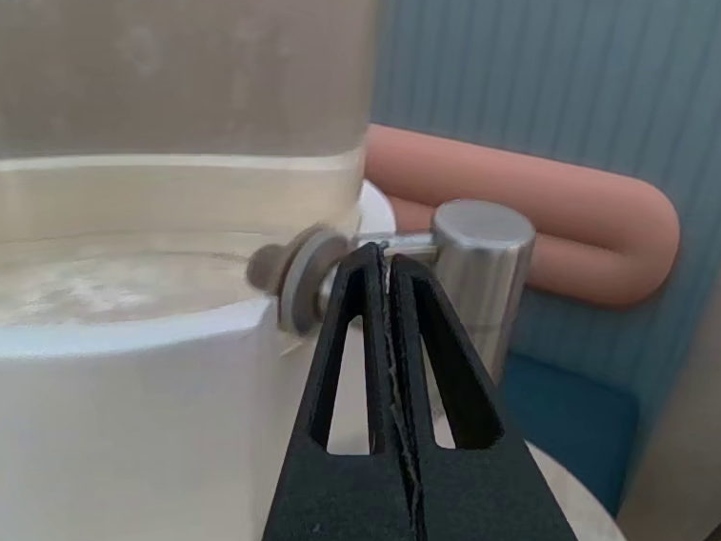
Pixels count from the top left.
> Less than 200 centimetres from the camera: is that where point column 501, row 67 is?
yes
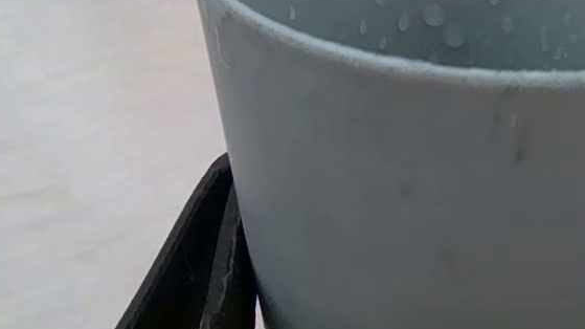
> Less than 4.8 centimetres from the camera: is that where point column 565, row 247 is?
no
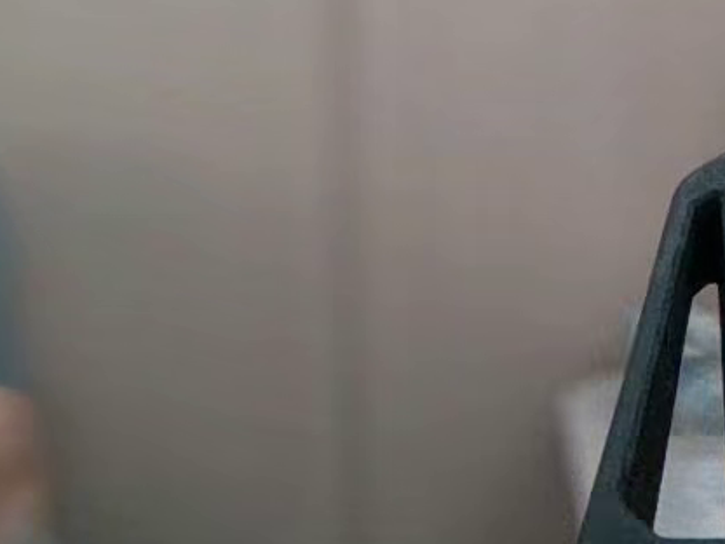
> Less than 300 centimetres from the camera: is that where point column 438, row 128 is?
yes
